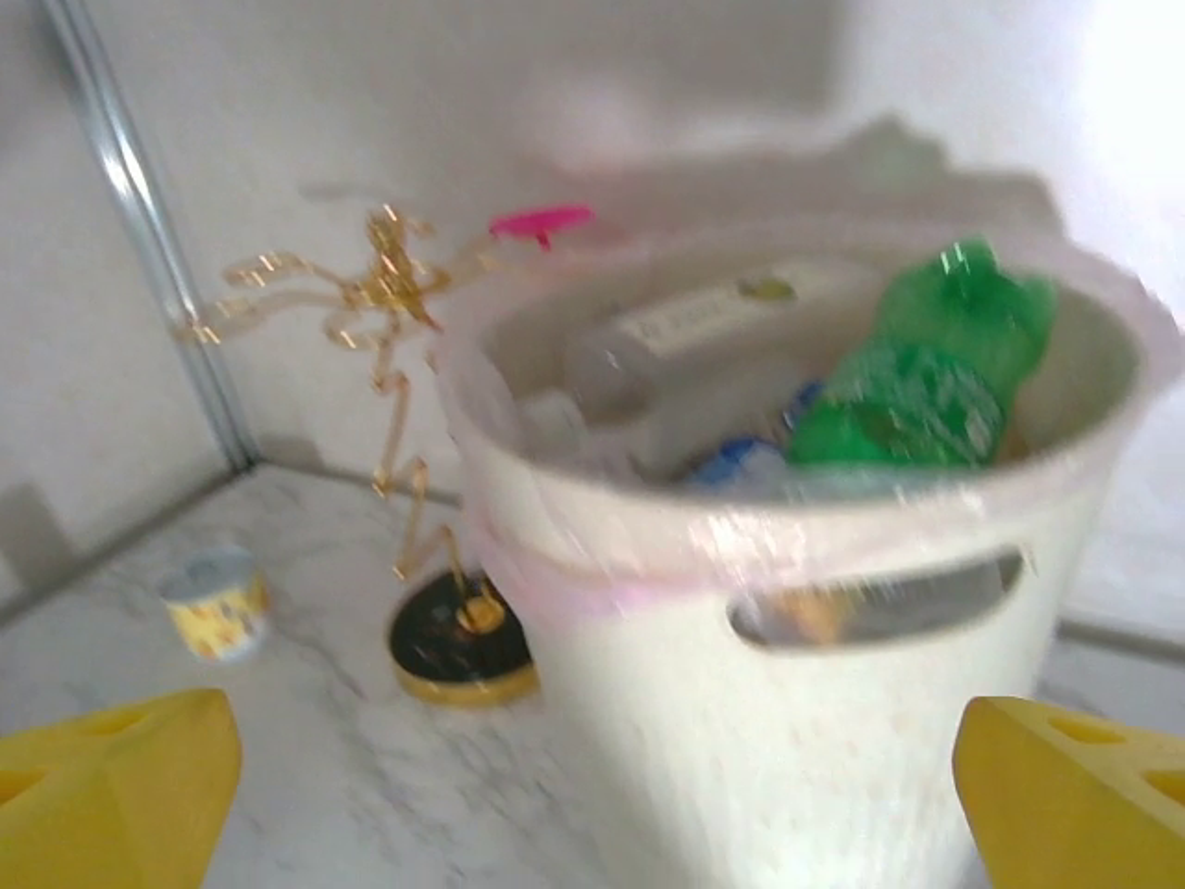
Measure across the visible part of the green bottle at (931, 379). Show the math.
True span ≈ 5.1 cm
Endpoints: (869, 340), (1004, 424)
Span in pixels = √((1004 - 869)² + (424 - 340)²) = 159 px
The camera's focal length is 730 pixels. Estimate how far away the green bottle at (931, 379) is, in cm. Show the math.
Distance = focal length × true span / span in pixels = 730 × 5.1 / 159 = 23.4 cm
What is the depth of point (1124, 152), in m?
0.388
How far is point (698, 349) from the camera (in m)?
0.304
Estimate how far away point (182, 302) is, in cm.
84.3
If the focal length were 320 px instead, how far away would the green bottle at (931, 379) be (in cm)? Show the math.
Distance = focal length × true span / span in pixels = 320 × 5.1 / 159 = 10.3 cm
